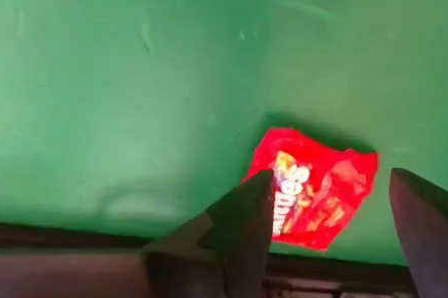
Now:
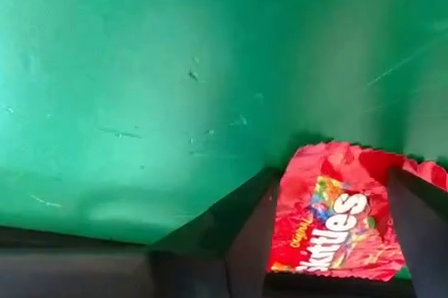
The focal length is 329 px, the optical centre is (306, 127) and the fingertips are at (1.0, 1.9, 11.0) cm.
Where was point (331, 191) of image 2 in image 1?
[286, 163]
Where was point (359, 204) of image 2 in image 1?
[304, 175]
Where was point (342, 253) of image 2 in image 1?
[291, 216]
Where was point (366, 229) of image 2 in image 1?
[309, 197]
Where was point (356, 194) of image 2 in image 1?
[302, 167]
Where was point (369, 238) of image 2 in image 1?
[311, 205]
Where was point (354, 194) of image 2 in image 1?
[301, 167]
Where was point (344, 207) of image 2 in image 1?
[294, 177]
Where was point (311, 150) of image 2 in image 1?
[274, 131]
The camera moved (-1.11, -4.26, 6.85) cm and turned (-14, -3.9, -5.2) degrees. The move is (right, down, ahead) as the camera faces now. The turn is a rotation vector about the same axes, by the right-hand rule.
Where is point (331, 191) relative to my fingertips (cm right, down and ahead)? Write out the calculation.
Match in image 1: (286, 163)
Lens distortion: small
Corrected for the turn = (286, 163) rotated by (14, 3.9, 5.2) degrees = (309, 81)
Parallax in y = 81 - 191 = -110 px
Pixels from centre = 81 - 127 = -46 px
Depth = (focal length * move down - pixels from centre * move ahead) / parallax = (329 * (-4.26) - (-46) * 6.85) / (-110) = (-1401.54 - (-315.1)) / (-110) = -1086.44 / (-110) = 9.9 cm
Right of the camera = (x - centre x) * depth / focal length = (331 - 306) * 9.9 / 329 = 0.8 cm
Down from the camera = (y - centre y) * depth / focal length = (191 - 127) * 9.9 / 329 = 1.9 cm
Offset = (right, down, depth) - fingertips = (0.8, 1.9, 9.9) - (1.0, 1.9, 11.0) = (-0.2, 0.0, -1.1) cm
Would closing now pinch that exact spot? yes
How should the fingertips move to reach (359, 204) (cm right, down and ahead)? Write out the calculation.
Match in image 1: (304, 175)
Lens distortion: small
Corrected for the turn = (304, 175) rotated by (14, 3.9, 5.2) degrees = (326, 95)
Parallax in y = 95 - 204 = -109 px
Pixels from centre = 95 - 127 = -32 px
Depth = (focal length * move down - pixels from centre * move ahead) / parallax = (329 * (-4.26) - (-32) * 6.85) / (-109) = (-1401.54 - (-219.2)) / (-109) = -1182.34 / (-109) = 10.8 cm
Right of the camera = (x - centre x) * depth / focal length = (359 - 306) * 10.8 / 329 = 1.7 cm
Down from the camera = (y - centre y) * depth / focal length = (204 - 127) * 10.8 / 329 = 2.5 cm
Offset = (right, down, depth) - fingertips = (1.7, 2.5, 10.8) - (1.0, 1.9, 11.0) = (0.7, 0.6, -0.2) cm
Would closing now pinch that exact spot? yes
